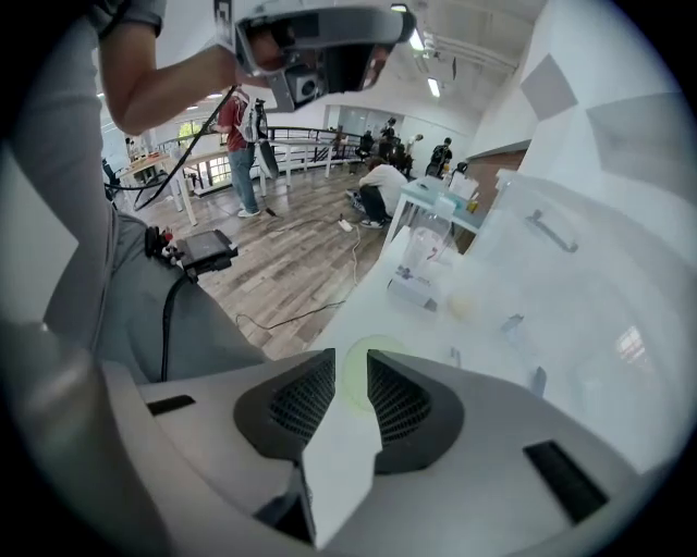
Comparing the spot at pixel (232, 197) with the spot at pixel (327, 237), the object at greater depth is the spot at pixel (232, 197).
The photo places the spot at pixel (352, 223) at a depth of 1.92 m.
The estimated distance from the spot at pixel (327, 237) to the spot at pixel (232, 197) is 1.68 m.
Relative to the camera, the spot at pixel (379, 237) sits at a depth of 1.80 m.
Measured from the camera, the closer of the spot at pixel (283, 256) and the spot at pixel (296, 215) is the spot at pixel (283, 256).
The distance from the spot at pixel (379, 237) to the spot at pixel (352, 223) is 0.38 m.
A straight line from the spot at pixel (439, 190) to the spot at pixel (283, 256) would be 1.42 m long.
